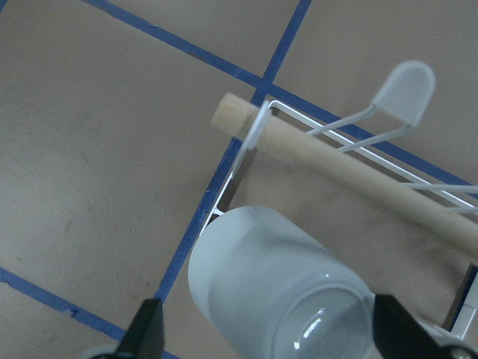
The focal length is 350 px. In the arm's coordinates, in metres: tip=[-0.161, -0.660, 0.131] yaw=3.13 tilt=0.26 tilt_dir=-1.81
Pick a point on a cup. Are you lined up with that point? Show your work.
Cup: at (276, 292)
Spot straight below the gripper: (266, 304)
Gap right in the image ≈ 0.001 m
Gap up in the image ≈ 0.010 m
Image right, in the arm's axes = (cos(yaw), sin(yaw)) = (cos(3.13), sin(3.13)) = (-1.000, 0.012)
Image up, in the arm's axes = (-sin(yaw), cos(yaw)) = (-0.012, -1.000)
Move = gap right * image right + gap up * image up = 0.001 * (-1.000, 0.012) + 0.010 * (-0.012, -1.000) = (-0.001, -0.010) m
Target = tip + move = (-0.161, -0.660) + (-0.001, -0.010) = (-0.162, -0.670) m
Distance to move = sqrt((-0.001)^2 + (-0.010)^2) = 0.010 m
Lined up (within 0.02 m)? 0.010 < 0.02, so yes
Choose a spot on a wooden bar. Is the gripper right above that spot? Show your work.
Wooden bar: at (351, 168)
Spot straight below the gripper: (266, 304)
Gap right in the image ≈ 0.024 m
Gap up in the image ≈ 0.054 m
Image right, in the arm's axes = (cos(yaw), sin(yaw)) = (cos(3.13), sin(3.13)) = (-1.000, 0.012)
Image up, in the arm's axes = (-sin(yaw), cos(yaw)) = (-0.012, -1.000)
Move = gap right * image right + gap up * image up = 0.024 * (-1.000, 0.012) + 0.054 * (-0.012, -1.000) = (-0.025, -0.054) m
Target = tip + move = (-0.161, -0.660) + (-0.025, -0.054) = (-0.186, -0.714) m
Distance to move = sqrt((-0.025)^2 + (-0.054)^2) = 0.060 m
Lined up (within 0.02 m)? 0.060 >= 0.02, so no
